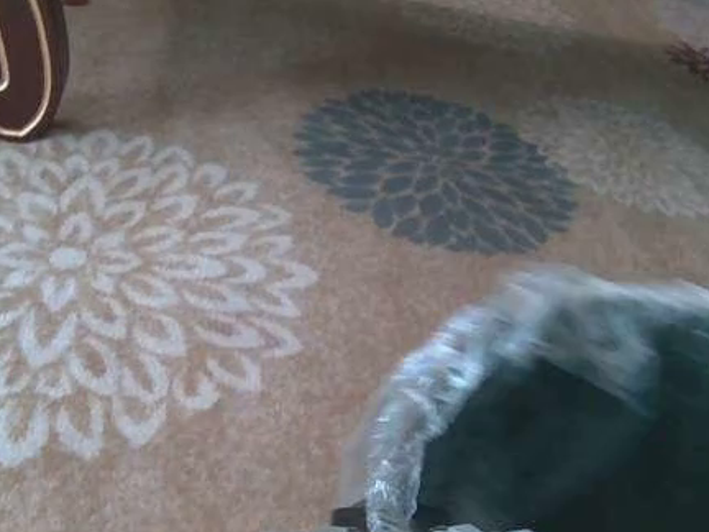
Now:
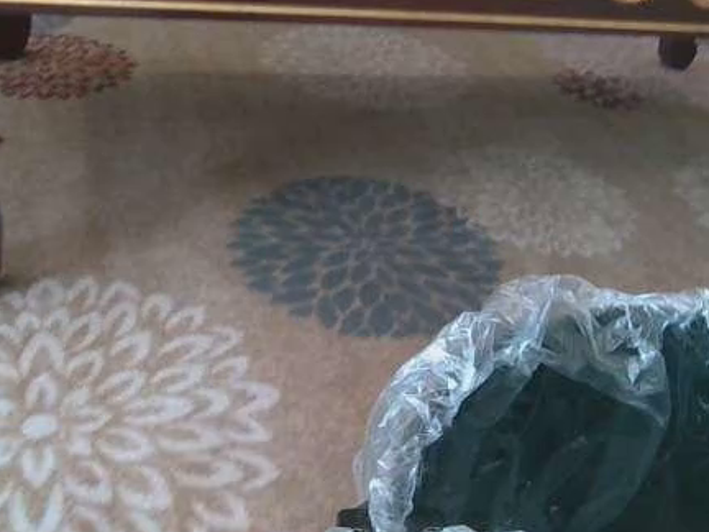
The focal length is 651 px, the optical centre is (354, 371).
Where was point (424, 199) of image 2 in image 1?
[505, 131]
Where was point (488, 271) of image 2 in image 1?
[559, 209]
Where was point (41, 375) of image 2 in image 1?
[80, 213]
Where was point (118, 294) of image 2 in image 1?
[173, 157]
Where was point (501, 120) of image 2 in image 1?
[601, 76]
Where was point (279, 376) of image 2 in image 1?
[321, 261]
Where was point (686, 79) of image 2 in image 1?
out of view
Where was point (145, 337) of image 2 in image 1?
[191, 199]
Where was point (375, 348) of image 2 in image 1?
[426, 255]
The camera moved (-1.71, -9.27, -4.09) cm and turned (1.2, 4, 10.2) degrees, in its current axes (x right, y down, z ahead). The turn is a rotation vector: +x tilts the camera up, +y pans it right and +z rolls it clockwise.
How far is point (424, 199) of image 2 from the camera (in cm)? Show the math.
Same point in image 1: (505, 131)
Lens distortion: small
Without the rotation = (505, 131) rotated by (-1.2, -4, -10.2) degrees = (414, 130)
Parallax in y = 130 - 199 = -69 px
Pixels from centre = 130 - 371 = -241 px
Depth = (focal length * move down - pixels from centre * move ahead) / parallax = (651 * (-9.27) - (-241) * (-4.09)) / (-69) = (-6034.77 - 985.69) / (-69) = -7020.46 / (-69) = 101.7 cm
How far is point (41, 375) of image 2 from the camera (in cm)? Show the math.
Same point in image 1: (80, 213)
Lens distortion: small
Without the rotation = (80, 213) rotated by (-1.2, -4, -10.2) degrees = (3, 279)
Parallax in y = 279 - 375 = -96 px
Pixels from centre = 279 - 371 = -92 px
Depth = (focal length * move down - pixels from centre * move ahead) / parallax = (651 * (-9.27) - (-92) * (-4.09)) / (-96) = (-6034.77 - 376.28) / (-96) = -6411.05 / (-96) = 66.8 cm
